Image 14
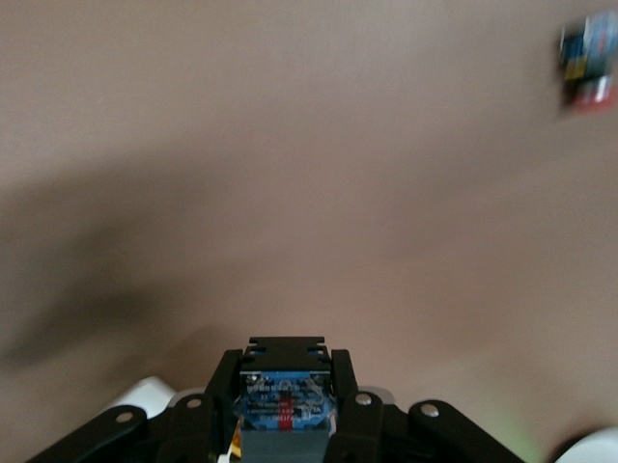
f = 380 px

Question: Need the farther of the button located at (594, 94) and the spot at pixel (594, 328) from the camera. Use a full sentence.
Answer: Of the button located at (594, 94) and the spot at pixel (594, 328), the one with the larger depth is the spot at pixel (594, 328).

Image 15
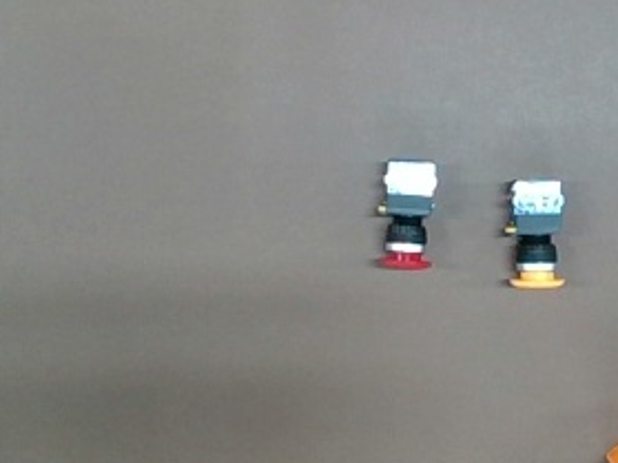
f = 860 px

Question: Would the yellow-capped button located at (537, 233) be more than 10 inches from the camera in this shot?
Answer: yes

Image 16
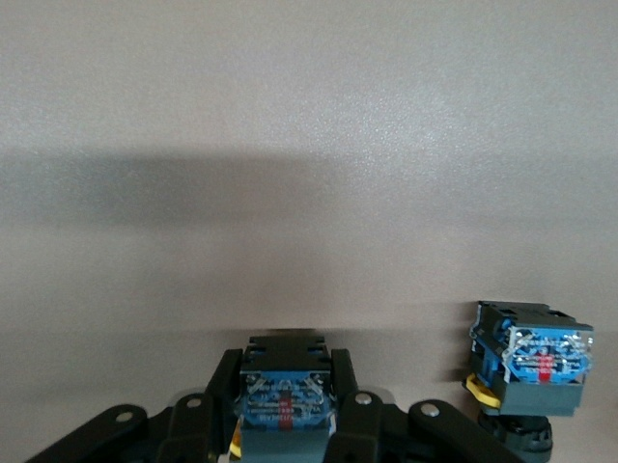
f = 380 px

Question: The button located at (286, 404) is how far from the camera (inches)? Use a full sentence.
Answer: The z-distance from the camera to the button located at (286, 404) is 5.3 inches.

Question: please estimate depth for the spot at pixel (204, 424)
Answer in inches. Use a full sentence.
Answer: The spot at pixel (204, 424) appears at a camera distance of 4.1 inches.

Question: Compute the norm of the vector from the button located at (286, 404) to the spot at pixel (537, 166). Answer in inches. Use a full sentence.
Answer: Measured point to point, the button located at (286, 404) and the spot at pixel (537, 166) are 5.4 inches apart.

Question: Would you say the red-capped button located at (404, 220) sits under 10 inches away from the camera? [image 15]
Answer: no

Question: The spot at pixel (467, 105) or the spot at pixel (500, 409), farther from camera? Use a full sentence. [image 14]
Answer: Given the spot at pixel (467, 105) and the spot at pixel (500, 409), the farther one from the lens is the spot at pixel (500, 409).

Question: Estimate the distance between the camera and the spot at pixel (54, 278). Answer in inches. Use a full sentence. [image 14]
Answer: Along the camera's viewing axis, the spot at pixel (54, 278) is 13.9 inches out.

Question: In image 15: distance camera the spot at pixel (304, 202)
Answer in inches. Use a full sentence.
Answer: From where the picture was taken, the spot at pixel (304, 202) is about 25.0 inches away.

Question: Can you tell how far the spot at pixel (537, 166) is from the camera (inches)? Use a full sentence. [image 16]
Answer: Seen from the camera, the spot at pixel (537, 166) lies at a depth of 6.1 inches.

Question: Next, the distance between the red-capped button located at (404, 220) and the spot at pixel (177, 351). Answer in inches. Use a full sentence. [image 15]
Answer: The segment joining the red-capped button located at (404, 220) and the spot at pixel (177, 351) has a length of 7.6 inches.

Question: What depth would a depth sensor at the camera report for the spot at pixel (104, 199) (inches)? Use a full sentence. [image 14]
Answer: The distance between the lens and the spot at pixel (104, 199) is 13.4 inches.

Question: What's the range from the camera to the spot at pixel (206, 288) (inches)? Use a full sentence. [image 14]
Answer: The z-distance from the camera to the spot at pixel (206, 288) is 15.1 inches.

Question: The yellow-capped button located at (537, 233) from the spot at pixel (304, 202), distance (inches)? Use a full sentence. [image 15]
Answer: The segment joining the yellow-capped button located at (537, 233) and the spot at pixel (304, 202) has a length of 6.7 inches.

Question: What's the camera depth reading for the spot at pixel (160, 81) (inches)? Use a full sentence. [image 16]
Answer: The distance between the lens and the spot at pixel (160, 81) is 5.6 inches.

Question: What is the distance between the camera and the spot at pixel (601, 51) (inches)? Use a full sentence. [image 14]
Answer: The distance between the lens and the spot at pixel (601, 51) is 13.4 inches.

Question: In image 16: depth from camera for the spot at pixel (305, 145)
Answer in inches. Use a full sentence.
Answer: Seen from the camera, the spot at pixel (305, 145) lies at a depth of 5.9 inches.

